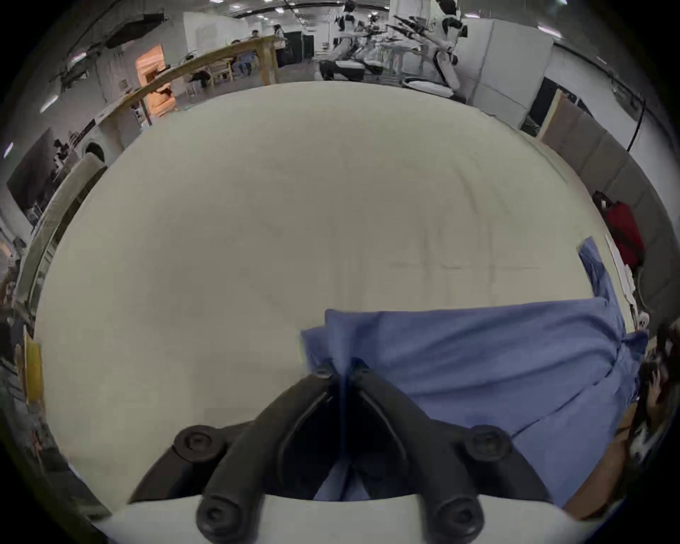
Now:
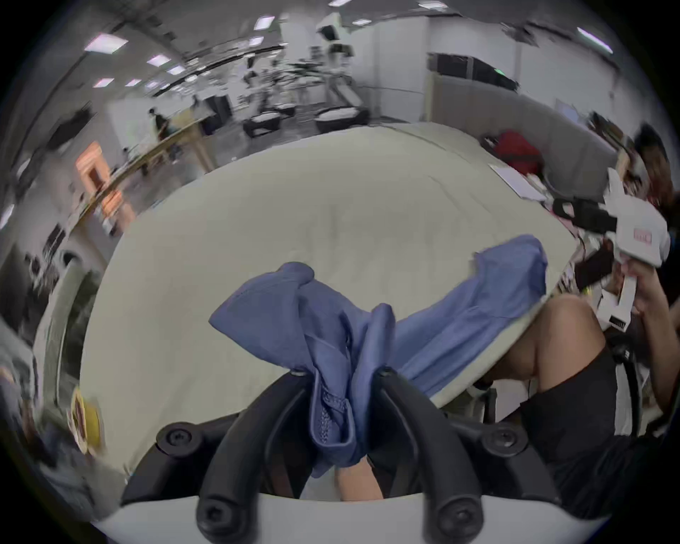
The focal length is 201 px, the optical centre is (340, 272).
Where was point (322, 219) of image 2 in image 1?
[455, 221]
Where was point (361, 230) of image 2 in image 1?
[517, 281]
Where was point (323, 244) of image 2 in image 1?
[460, 285]
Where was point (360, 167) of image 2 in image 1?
[492, 156]
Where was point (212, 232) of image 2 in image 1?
[232, 161]
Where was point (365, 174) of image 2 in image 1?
[503, 170]
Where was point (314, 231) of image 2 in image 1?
[442, 242]
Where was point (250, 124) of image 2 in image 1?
[329, 66]
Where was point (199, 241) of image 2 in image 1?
[205, 170]
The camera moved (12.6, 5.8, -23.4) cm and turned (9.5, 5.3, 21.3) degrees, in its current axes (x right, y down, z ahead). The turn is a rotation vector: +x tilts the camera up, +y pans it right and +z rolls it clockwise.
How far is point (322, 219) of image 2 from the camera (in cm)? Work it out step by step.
Same point in image 1: (455, 221)
Lens distortion: too large to triangulate
Depth by eye ≈ 44.7 cm
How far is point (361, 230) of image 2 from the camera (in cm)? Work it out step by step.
Same point in image 1: (517, 281)
Lens distortion: too large to triangulate
Depth by eye ≈ 41.2 cm
